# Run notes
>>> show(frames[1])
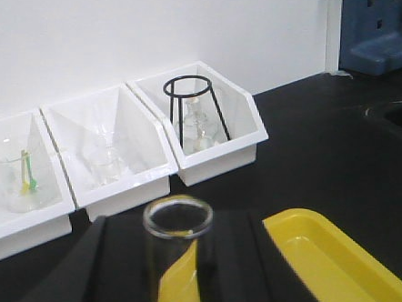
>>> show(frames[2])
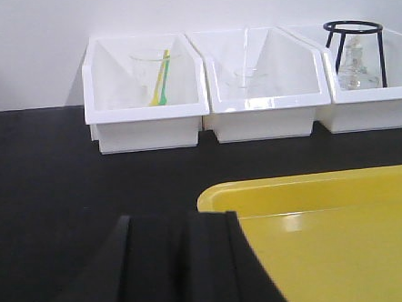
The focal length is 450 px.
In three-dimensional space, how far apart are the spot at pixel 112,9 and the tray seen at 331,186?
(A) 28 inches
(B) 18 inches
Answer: B
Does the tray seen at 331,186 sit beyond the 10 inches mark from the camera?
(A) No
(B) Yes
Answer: B
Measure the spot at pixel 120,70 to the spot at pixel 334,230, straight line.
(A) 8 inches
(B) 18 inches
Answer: B
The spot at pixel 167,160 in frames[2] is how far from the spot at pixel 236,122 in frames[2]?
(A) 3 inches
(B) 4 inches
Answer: B
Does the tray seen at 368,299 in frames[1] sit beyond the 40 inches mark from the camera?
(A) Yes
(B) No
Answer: B
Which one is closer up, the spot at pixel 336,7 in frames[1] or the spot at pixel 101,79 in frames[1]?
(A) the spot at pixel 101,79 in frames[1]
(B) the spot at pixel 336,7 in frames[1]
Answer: A
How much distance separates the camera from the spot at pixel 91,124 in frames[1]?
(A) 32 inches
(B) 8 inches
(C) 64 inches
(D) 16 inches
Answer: A
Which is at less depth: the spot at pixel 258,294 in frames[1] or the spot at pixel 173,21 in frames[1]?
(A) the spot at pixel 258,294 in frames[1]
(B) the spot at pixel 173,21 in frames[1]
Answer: A
